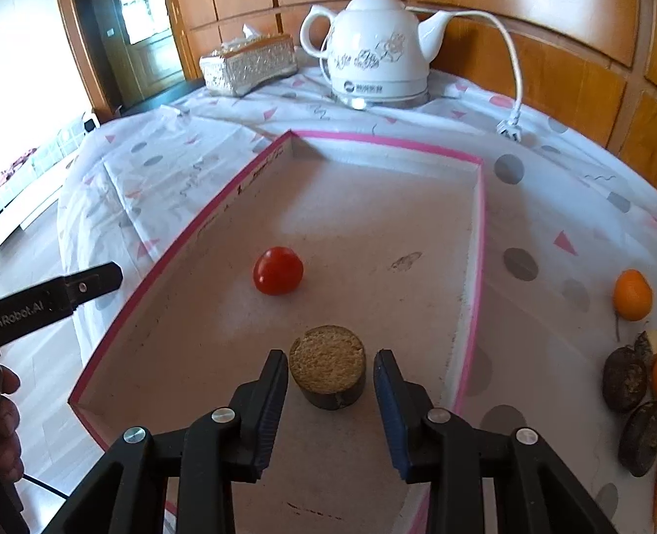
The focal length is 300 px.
Question: What's the z-distance of pixel (159, 373) from the camera? Use inches.
Answer: 6.0 in

Question: What's the z-distance of pixel (443, 75) from the camera? Use inches.
Answer: 15.1 in

Question: More than 3.9 in between the camera and the stump? Answer yes or no. If it isn't there, say 'NOT_FOUND'.
Answer: yes

Question: please estimate depth for the tray at (478, 229)
Use inches. If it isn't there, say 'NOT_FOUND'.
Answer: 6.7 in

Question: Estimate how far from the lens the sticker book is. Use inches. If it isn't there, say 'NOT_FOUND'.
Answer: NOT_FOUND

